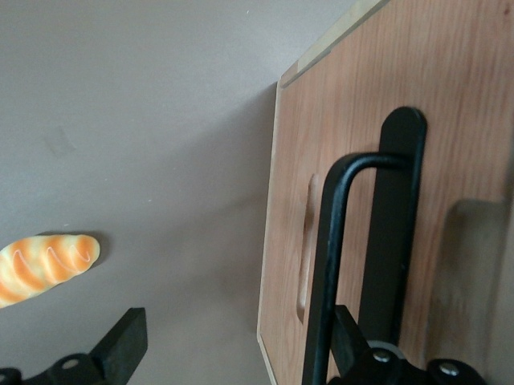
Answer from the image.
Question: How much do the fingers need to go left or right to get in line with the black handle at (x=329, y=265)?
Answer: right 42 millimeters

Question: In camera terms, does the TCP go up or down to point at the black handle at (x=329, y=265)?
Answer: up

